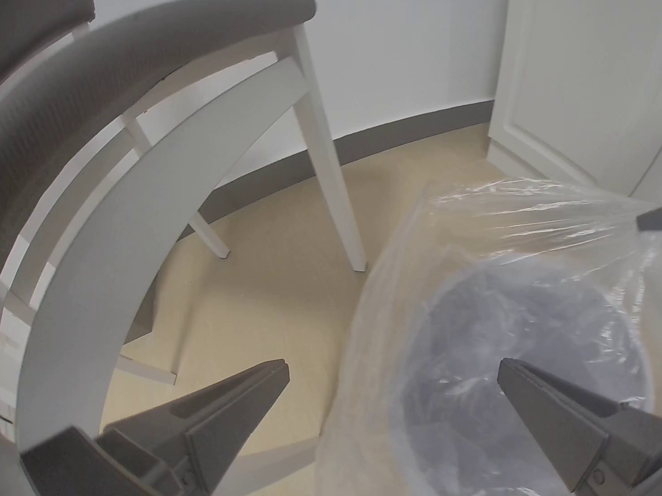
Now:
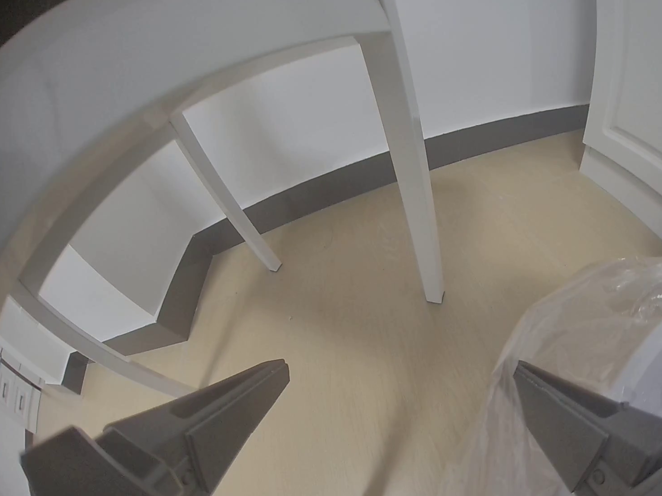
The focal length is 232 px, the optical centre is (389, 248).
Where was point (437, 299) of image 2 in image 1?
[362, 268]
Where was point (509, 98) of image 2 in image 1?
[428, 95]
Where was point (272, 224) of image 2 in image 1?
[217, 215]
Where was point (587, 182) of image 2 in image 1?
[493, 169]
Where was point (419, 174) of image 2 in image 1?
[334, 177]
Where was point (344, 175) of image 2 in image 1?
[281, 168]
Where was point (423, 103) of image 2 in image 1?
[350, 102]
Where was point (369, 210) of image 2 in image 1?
[304, 198]
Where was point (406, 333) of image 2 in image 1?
[339, 296]
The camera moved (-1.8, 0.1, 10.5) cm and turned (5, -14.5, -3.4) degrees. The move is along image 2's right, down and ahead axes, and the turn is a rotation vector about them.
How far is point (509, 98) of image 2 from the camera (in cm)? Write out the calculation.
In image 1: (428, 95)
Lens distortion: too large to triangulate
Depth by eye ≈ 53.1 cm
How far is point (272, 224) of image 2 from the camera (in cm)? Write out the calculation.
In image 1: (217, 215)
Lens distortion: too large to triangulate
Depth by eye ≈ 60.9 cm
